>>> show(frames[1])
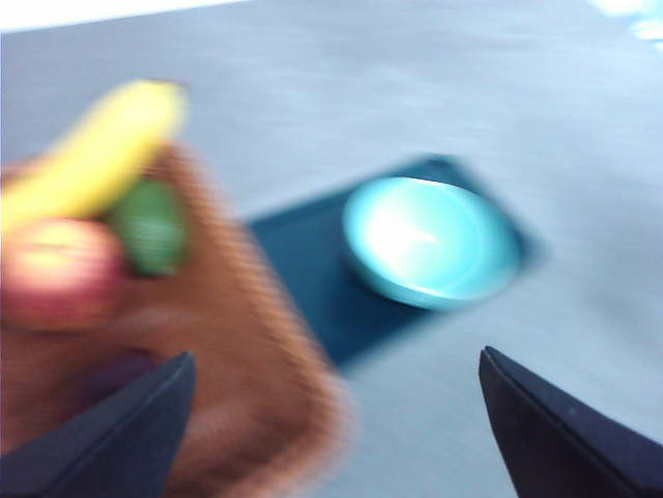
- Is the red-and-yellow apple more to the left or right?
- left
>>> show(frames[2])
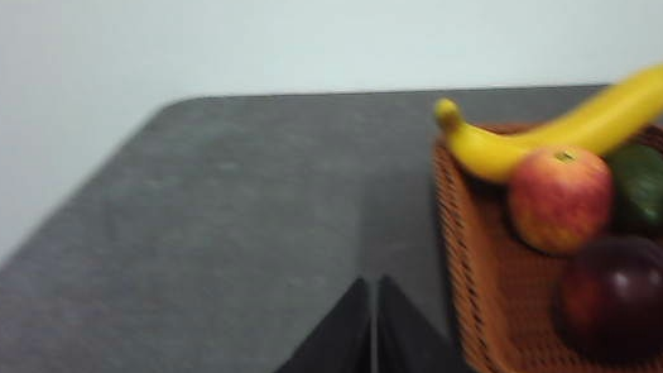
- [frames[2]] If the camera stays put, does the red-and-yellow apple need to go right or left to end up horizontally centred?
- left
